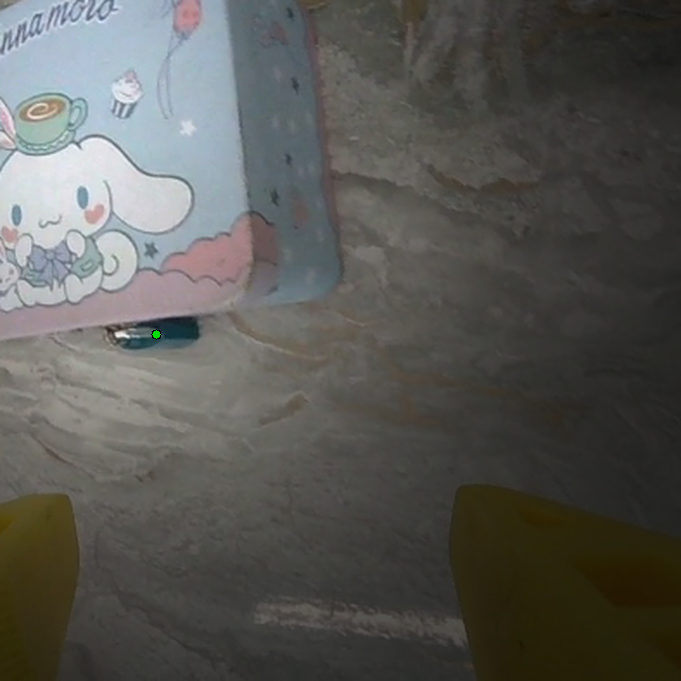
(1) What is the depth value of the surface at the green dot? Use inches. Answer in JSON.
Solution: {"answer_in": 11.0}
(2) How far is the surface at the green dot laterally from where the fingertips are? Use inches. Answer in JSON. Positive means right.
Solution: {"right_in": -1.7}
